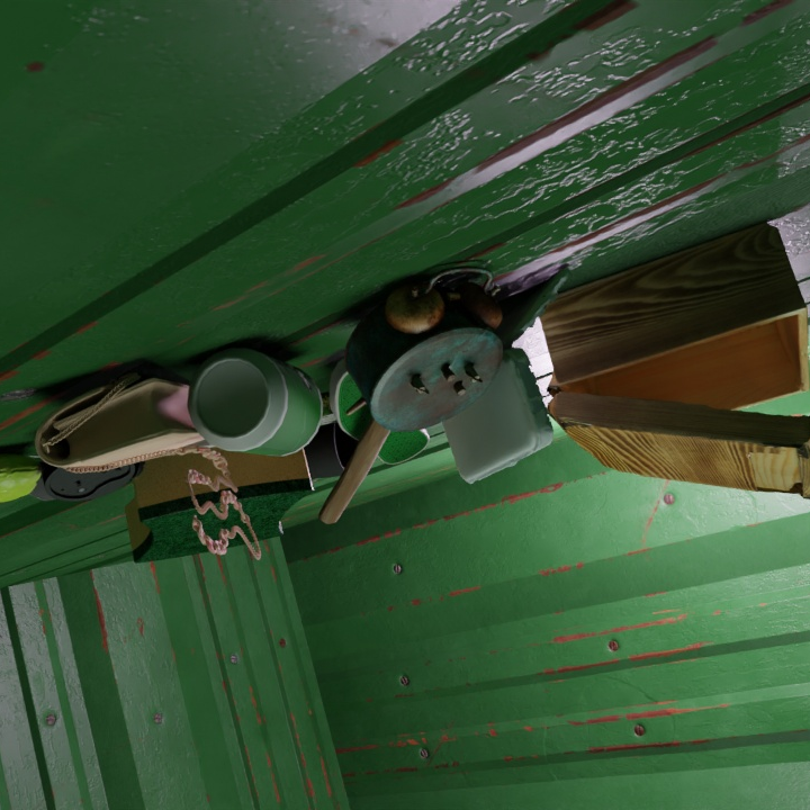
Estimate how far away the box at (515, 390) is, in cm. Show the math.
Opposite edges: (566, 269), (468, 483)
Physical size ≈ 22.0 cm
Size in the image = √((566 - 468)² + (483 - 269)²) = 235 px
Focal length ≈ 1030 px
Depth = focal length · physical size / size in the image = 1030 · 22.0 / 235 = 96.4 cm
